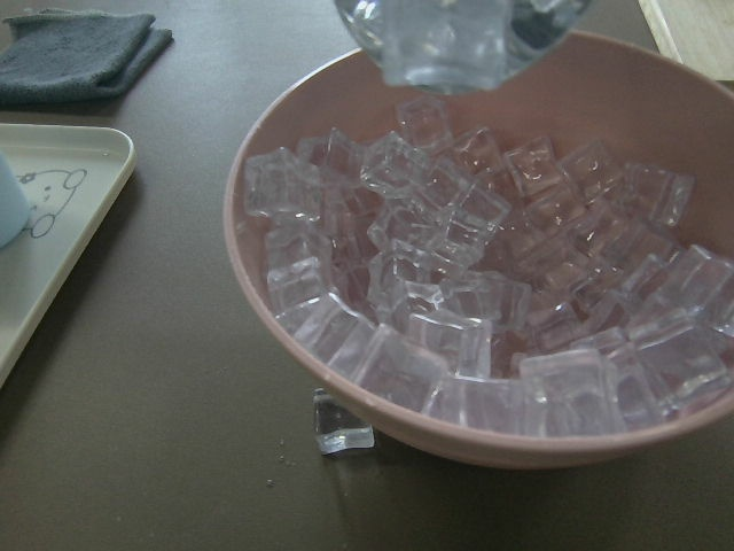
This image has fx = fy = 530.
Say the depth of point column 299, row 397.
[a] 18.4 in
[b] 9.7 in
b
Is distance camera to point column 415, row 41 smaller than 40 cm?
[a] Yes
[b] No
a
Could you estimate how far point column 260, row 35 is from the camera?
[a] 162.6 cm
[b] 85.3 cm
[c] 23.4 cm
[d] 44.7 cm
d
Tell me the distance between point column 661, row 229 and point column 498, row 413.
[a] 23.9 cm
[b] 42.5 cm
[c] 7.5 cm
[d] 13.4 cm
d
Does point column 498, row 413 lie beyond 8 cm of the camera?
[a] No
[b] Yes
b
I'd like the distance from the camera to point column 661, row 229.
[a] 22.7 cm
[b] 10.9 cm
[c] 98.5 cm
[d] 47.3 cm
a
